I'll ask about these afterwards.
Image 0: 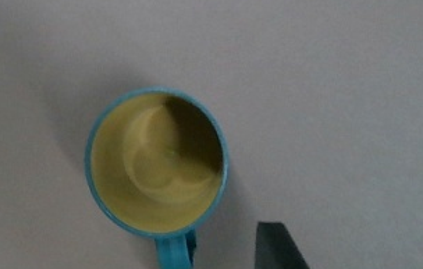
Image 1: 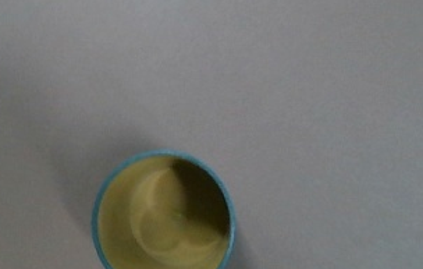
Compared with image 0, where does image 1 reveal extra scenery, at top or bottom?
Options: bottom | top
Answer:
top
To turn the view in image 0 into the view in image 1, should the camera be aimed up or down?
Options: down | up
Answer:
up
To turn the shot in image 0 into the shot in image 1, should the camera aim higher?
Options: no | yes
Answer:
yes
